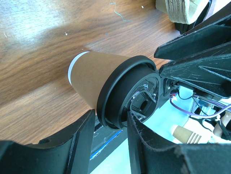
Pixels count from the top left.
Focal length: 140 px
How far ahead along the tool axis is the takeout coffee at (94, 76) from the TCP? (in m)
Approx. 0.027 m.

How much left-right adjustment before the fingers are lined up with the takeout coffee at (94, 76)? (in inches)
Probably 0.6 in left.

